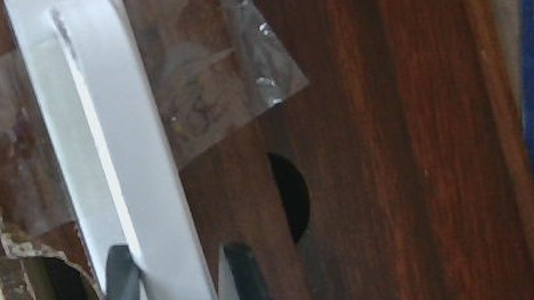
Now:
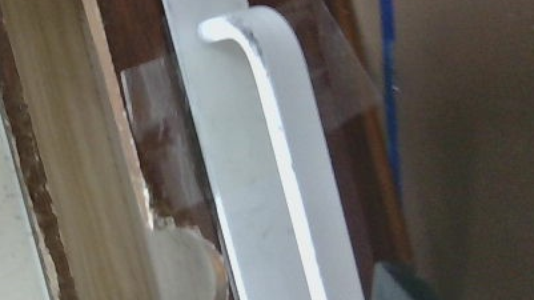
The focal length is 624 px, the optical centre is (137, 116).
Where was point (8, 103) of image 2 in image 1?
out of view
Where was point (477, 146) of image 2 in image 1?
out of view
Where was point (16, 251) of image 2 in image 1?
out of view
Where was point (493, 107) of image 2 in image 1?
out of view
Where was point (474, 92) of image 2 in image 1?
out of view
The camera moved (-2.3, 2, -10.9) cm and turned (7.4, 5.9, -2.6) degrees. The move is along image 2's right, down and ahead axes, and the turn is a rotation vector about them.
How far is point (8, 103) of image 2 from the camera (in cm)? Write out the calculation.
In image 1: out of view, so can't triangulate
Estimated depth ~ 29.9 cm
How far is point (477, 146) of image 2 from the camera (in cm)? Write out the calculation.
In image 1: out of view, so can't triangulate
Estimated depth ~ 30.6 cm
